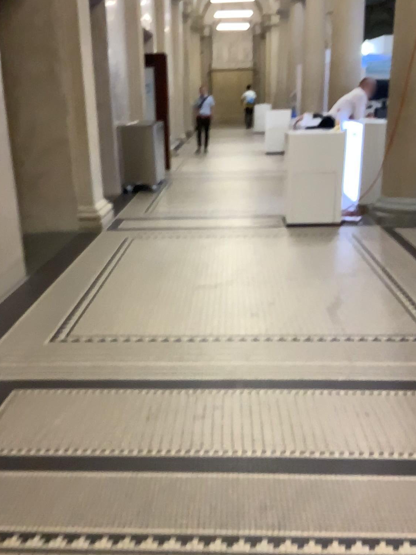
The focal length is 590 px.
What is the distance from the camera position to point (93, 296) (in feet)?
14.5

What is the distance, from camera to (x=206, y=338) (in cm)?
368

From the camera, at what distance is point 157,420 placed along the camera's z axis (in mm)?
2741

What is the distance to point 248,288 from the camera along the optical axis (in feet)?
15.1

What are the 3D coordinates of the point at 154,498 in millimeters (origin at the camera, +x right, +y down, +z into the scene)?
(-198, 816, 2172)

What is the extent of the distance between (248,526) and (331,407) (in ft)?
3.17

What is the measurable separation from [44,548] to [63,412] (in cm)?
93

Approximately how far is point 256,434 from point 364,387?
2.38 feet

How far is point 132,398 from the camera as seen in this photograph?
2955mm

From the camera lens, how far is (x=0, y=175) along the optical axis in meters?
4.55

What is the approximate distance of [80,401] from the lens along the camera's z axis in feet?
9.61

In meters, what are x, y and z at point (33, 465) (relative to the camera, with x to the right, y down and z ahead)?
(-0.72, 0.77, 2.40)

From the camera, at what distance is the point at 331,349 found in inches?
137

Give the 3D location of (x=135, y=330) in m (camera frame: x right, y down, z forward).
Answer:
(-0.47, 0.34, 3.83)

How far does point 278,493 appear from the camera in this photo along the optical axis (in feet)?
7.25
